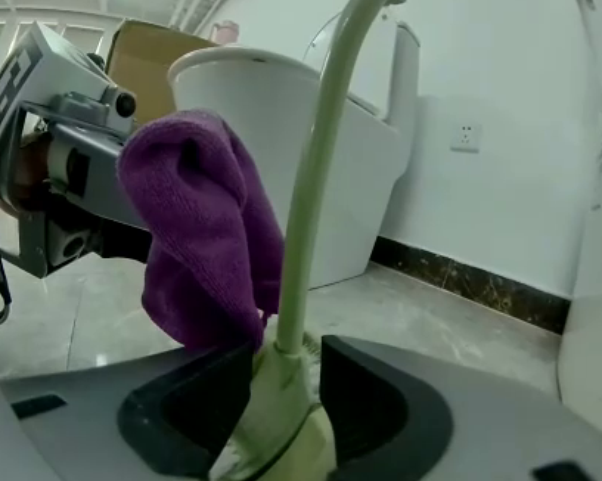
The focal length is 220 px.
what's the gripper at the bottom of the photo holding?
a light green toilet brush

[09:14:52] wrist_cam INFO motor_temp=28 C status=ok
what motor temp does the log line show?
the log line shows a motor temp of 28 c.

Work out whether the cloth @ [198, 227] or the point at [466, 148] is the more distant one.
The point at [466, 148]

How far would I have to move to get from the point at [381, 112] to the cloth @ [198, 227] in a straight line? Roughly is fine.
52 centimeters

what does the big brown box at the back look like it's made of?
cardboard

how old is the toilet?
i can't tell how old the toilet is from a photo.

